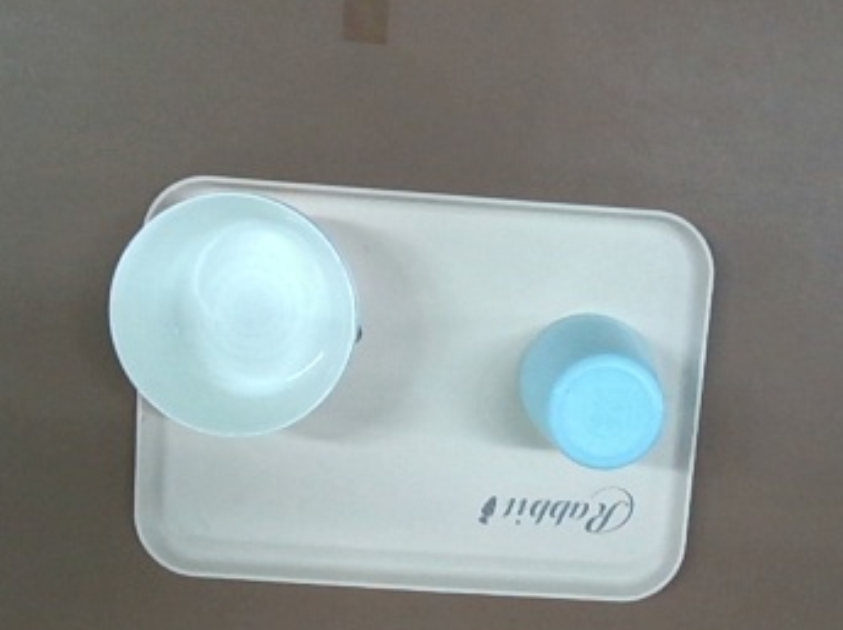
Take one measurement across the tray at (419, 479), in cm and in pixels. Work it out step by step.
True size ≈ 22.0 cm
Edges: (404, 587), (434, 197)
Apparent size = √((434 − 404)² + (587 − 197)²) = 391 px
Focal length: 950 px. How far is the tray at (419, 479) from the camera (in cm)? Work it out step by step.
Distance from the camera = focal length × true size ÷ apparent size = 950 × 22.0 ÷ 391 = 53.5 cm
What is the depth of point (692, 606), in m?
0.547
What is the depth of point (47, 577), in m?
0.531
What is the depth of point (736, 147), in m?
0.511
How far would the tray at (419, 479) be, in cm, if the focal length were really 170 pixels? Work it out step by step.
Distance from the camera = focal length × true size ÷ apparent size = 170 × 22.0 ÷ 391 = 9.6 cm
